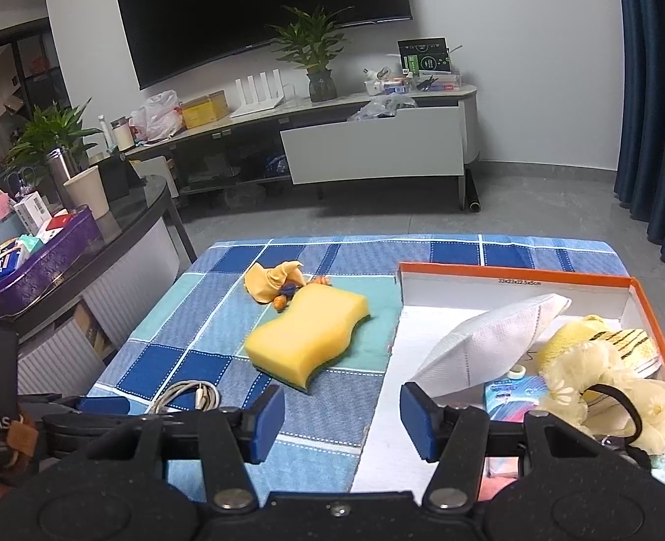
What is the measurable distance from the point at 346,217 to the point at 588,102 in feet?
3.93

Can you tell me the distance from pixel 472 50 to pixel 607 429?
1.54 metres

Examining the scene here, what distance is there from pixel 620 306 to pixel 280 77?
1.61m

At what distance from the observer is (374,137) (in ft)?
3.76

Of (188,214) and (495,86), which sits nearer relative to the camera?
(495,86)

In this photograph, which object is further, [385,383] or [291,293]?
[291,293]

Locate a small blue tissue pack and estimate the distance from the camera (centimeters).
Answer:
(511, 392), 21.5 centimeters

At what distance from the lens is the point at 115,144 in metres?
1.61

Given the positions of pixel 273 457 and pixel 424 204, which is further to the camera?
pixel 424 204

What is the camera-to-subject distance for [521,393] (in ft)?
0.70

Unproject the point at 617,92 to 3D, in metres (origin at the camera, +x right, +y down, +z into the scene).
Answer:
(1.214, -0.808, 1.086)

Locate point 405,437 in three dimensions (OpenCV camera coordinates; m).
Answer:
(0.052, 0.116, 0.237)

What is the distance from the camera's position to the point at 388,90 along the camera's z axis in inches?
46.86

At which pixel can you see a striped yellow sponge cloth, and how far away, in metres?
[634, 343], 0.188 metres

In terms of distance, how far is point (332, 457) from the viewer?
0.24 m

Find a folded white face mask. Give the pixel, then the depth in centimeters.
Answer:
(491,348), 21.4 centimeters

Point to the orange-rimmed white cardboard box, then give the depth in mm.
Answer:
(511, 274), 298 mm

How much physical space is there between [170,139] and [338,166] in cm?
81.3

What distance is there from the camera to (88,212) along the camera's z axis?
559 mm

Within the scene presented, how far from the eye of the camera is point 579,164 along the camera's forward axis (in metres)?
1.36

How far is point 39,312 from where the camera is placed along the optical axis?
43.3 centimetres
